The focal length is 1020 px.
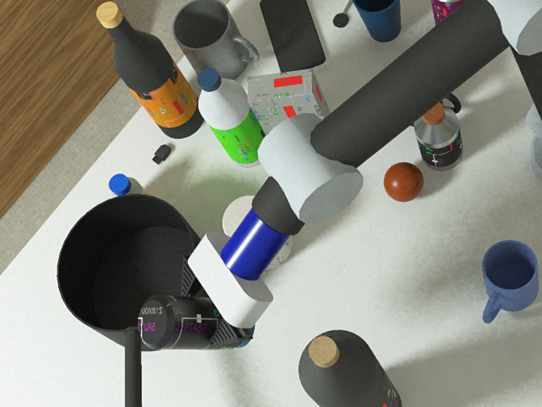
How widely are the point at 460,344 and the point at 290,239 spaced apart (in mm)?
281

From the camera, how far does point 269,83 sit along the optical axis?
54.62 inches

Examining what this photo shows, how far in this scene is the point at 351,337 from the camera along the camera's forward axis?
113.8cm

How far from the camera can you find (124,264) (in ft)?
4.998

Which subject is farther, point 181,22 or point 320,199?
point 181,22

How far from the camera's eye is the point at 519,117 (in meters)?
1.461

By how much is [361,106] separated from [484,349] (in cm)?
46.3

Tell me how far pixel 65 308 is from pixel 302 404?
0.394 metres

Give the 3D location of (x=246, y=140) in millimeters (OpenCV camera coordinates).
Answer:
(-35, -90, 1464)

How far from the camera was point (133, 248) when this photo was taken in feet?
5.020

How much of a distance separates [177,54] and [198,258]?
1.598 meters

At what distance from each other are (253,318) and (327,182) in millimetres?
190

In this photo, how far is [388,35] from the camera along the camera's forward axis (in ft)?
5.059

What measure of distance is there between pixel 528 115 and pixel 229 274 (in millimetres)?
473

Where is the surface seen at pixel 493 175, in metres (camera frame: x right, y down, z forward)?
(0.314, -0.039, 1.437)

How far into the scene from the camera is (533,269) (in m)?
1.338

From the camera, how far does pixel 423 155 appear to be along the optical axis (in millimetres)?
1441

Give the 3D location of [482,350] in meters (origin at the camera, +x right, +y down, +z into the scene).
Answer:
(0.281, 0.194, 1.347)

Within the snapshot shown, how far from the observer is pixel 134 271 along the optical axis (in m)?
1.515
